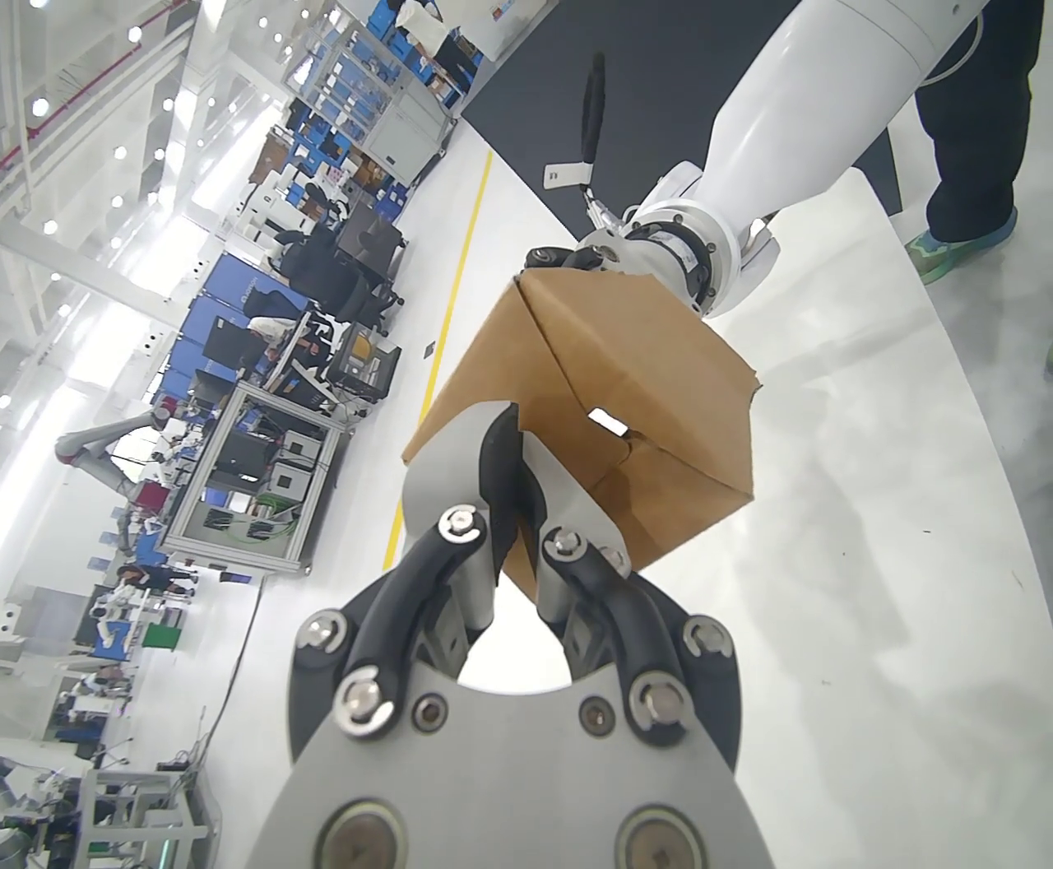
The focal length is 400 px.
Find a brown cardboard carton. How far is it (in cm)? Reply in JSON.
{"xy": [568, 345], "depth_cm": 10.9}
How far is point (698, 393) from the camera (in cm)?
12.0
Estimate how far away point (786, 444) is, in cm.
34.9
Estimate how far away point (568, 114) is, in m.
0.848
